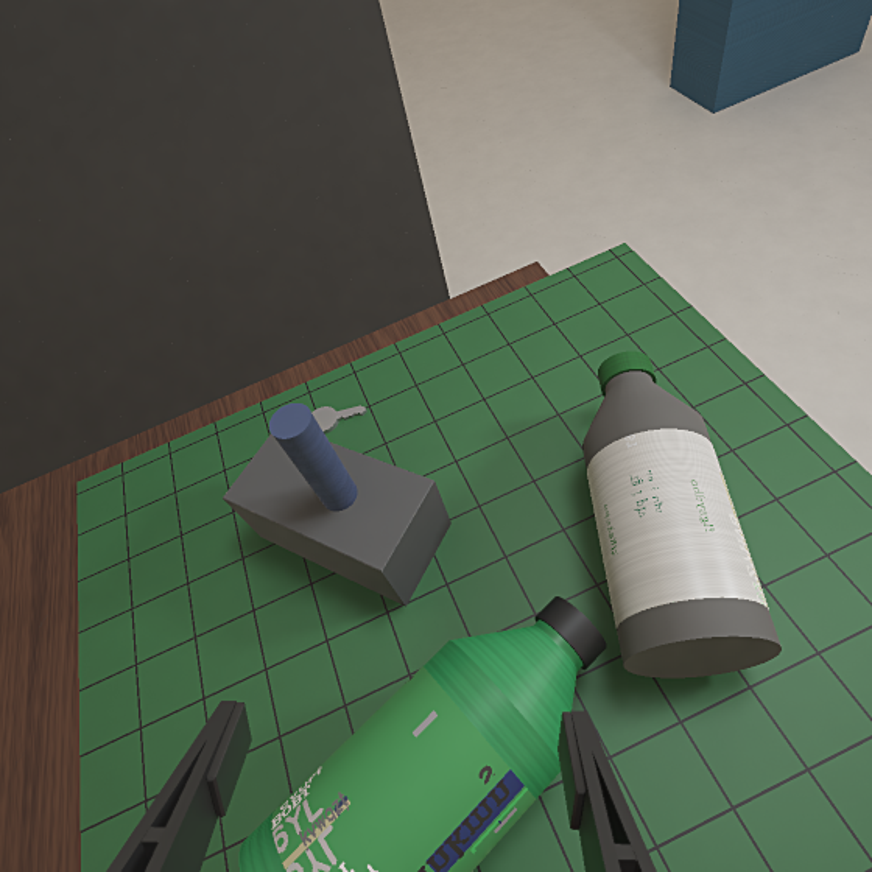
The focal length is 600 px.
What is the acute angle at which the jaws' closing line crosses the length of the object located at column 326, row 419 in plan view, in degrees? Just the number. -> 1
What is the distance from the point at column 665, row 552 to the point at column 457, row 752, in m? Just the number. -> 0.115
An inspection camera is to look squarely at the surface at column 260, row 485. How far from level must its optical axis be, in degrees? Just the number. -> 90
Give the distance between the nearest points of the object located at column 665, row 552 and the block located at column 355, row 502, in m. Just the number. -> 0.077
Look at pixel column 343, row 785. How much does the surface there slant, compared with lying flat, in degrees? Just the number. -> 25
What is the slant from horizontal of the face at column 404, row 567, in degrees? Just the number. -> 90
